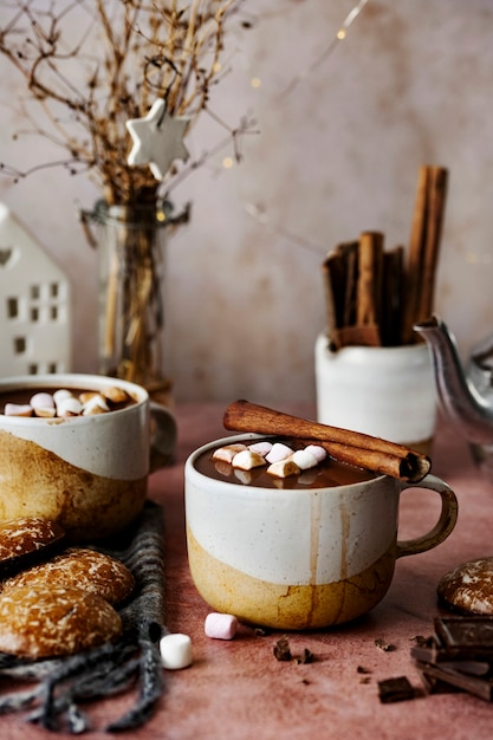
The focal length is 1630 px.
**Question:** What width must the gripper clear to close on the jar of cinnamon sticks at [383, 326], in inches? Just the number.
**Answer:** 2.6

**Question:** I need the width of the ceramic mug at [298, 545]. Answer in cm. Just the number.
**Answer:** 12.2

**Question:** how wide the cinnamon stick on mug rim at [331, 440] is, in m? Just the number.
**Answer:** 0.012

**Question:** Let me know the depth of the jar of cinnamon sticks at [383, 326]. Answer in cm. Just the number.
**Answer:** 106.9

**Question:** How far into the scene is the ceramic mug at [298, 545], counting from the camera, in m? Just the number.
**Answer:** 0.781

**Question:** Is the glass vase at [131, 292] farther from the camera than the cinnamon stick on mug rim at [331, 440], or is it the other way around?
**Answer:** glass vase

